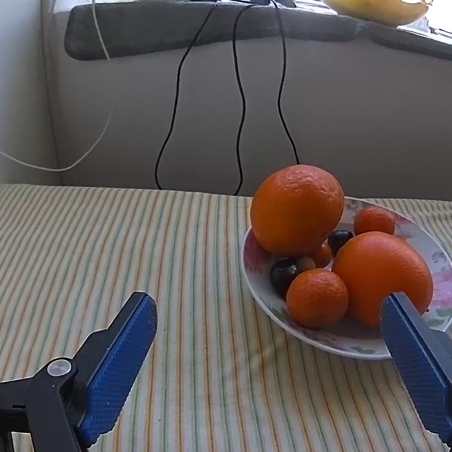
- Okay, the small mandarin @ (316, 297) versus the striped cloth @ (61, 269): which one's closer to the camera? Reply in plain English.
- The small mandarin is nearer.
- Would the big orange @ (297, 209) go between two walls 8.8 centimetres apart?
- yes
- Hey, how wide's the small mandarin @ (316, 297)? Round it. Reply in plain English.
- It measures about 4 centimetres.
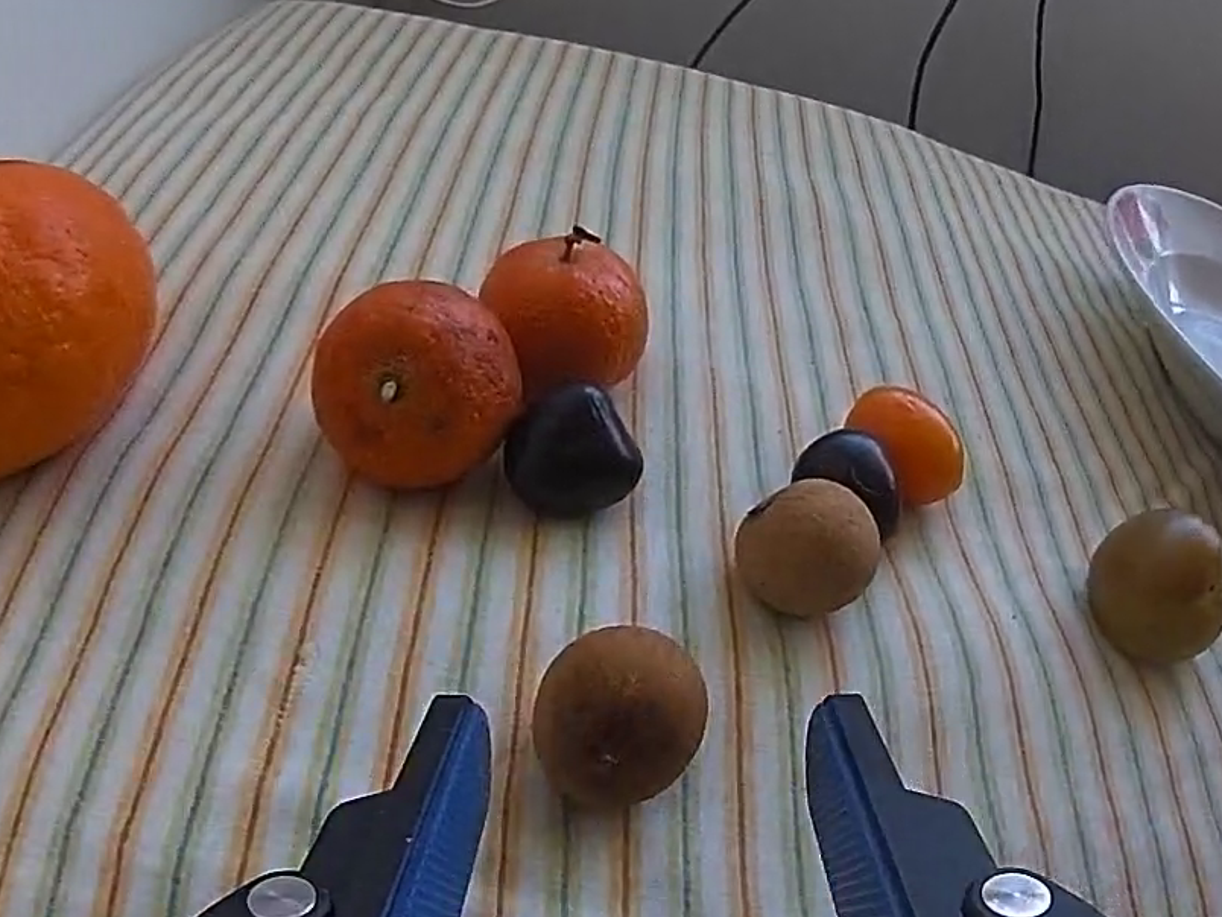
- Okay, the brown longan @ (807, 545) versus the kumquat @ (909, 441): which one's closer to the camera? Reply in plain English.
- The brown longan is nearer.
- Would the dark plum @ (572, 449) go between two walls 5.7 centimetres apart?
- yes
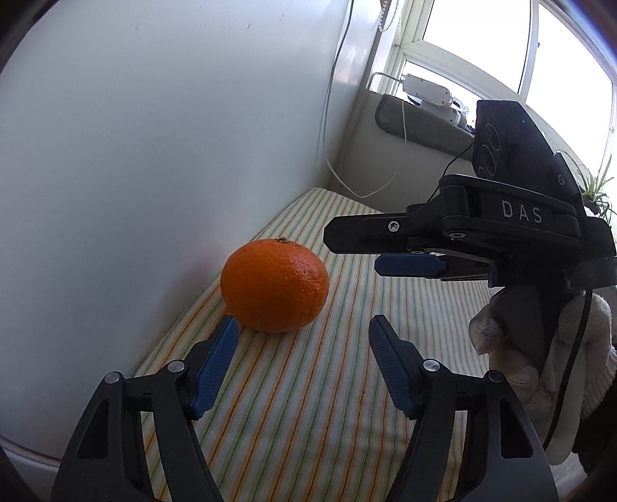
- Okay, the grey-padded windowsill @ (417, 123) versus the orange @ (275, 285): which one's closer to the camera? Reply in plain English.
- The orange is nearer.
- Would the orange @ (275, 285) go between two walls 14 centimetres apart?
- yes
